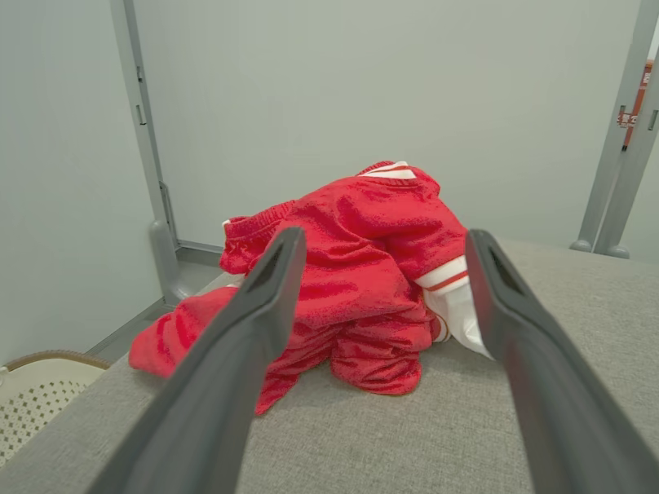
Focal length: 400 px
How much farther from the camera is point 504,58 than point 515,297? Roughly is fine. Spell it out. Answer: Five hundred seventy millimetres.
How far into the scene is the small red sticker located at 637,106, counting from the camera? Roughly is fine. Spell it out. Answer: Six hundred four millimetres.
What's the camera's distance to point 198,21? Roughly is fine. Spell it out. Answer: Eight hundred twenty-six millimetres.
Point 625,182 and point 196,99: how much farther off is the second one? Roughly is fine. Spell it out. Answer: Two hundred forty-five millimetres.
Work out how far point 222,177 is from the camera's viewpoint. Roughly is fine. Spell it out. Answer: Nine hundred eighty-four millimetres.
From where this photo was taken, how far away is point 165,288? Roughly is fine. Spell it out. Answer: Eight hundred sixty-two millimetres.
how far is it the small red sticker located at 637,106 to point 515,297
Roughly is fine. Spell it out. Answer: Seven hundred fifty-five millimetres.
